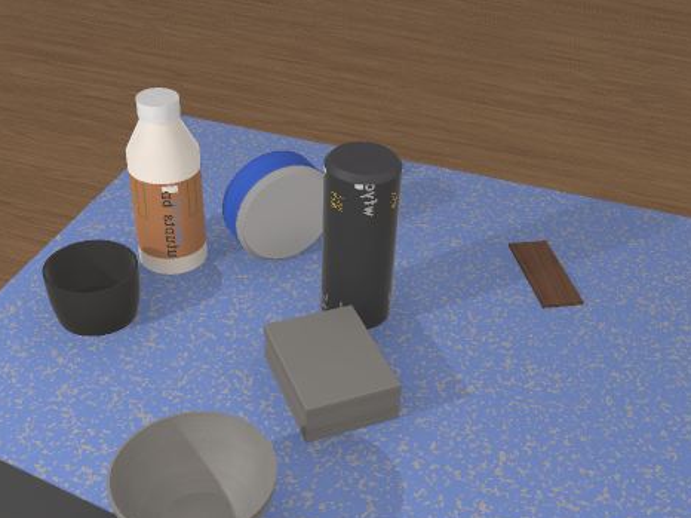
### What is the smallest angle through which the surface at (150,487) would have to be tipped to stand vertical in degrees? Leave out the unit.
36

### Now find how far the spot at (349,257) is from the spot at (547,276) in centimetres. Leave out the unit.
19.2

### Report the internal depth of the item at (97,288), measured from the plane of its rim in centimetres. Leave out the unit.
3.8

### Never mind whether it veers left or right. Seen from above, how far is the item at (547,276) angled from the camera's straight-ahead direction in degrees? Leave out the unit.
12

